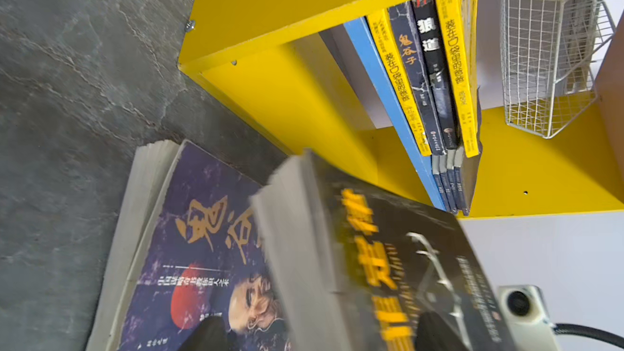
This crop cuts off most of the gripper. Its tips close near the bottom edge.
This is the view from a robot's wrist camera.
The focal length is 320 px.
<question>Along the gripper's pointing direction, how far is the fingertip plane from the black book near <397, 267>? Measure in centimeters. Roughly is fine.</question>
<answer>6 centimeters</answer>
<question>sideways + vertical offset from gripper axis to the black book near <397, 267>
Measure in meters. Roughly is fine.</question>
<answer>0.04 meters right, then 0.04 meters down</answer>
